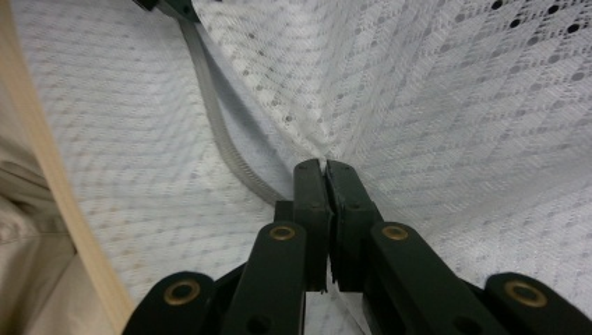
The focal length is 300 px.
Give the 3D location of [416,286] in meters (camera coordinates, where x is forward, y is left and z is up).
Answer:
(0.057, -0.023, -0.022)

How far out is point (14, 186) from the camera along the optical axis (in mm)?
217

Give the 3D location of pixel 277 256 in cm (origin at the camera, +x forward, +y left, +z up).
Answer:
(6.3, 0.4, -1.8)

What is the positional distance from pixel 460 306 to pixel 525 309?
0.013 meters

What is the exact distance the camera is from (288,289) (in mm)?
54

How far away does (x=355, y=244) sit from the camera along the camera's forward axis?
77 mm

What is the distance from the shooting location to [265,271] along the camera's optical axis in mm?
59

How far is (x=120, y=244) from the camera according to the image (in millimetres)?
127

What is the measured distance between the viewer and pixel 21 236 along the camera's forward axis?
0.592 ft

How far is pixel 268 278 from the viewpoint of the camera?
0.057m

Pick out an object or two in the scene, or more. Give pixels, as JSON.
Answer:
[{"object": "zipper", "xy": [217, 122]}, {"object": "mesh", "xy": [453, 105]}]

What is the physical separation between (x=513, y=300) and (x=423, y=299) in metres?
0.016

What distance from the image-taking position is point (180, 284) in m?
0.057
